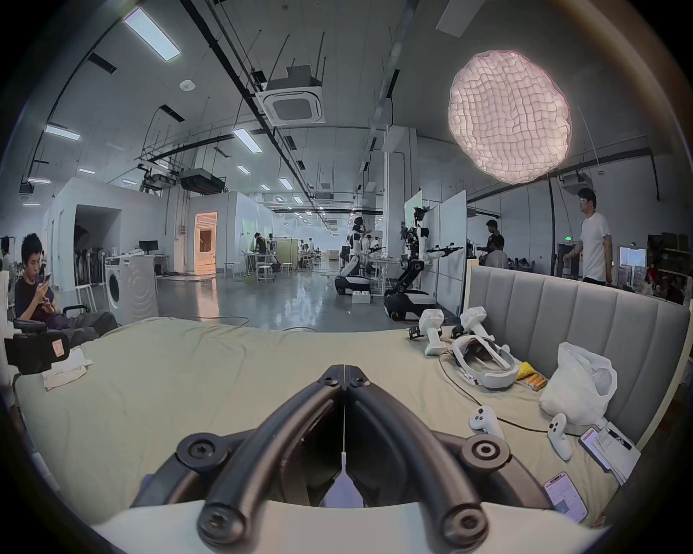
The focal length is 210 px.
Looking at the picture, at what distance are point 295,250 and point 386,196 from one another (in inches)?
132.77

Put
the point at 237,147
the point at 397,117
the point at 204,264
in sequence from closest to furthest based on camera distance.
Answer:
the point at 397,117, the point at 237,147, the point at 204,264

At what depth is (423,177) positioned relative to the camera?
611.9cm

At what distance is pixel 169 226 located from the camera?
5.149m

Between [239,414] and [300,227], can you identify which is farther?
[300,227]

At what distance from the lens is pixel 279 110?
8.269 ft

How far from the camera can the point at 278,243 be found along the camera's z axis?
21.694 feet

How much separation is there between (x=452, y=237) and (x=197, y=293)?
489.9 centimetres

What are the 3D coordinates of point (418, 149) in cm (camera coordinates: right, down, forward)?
(241.1, -428.8, 576.8)

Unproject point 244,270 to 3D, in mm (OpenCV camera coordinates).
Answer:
(-3468, -239, 6437)

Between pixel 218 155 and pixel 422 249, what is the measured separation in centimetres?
705.0

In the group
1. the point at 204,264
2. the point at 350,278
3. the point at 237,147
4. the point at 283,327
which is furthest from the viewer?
the point at 204,264

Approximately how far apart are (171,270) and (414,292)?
7.278m

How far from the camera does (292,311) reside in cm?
293.7

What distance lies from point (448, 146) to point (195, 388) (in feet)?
26.851

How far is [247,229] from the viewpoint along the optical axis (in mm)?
6765

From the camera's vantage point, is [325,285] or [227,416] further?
[325,285]

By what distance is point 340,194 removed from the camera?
748.8cm

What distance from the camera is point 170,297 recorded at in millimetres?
3186

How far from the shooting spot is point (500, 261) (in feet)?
8.810

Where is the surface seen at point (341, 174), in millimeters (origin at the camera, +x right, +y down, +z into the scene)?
(-186, -4018, 7360)

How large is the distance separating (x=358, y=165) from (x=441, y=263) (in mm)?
5659

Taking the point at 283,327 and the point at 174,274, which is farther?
the point at 174,274
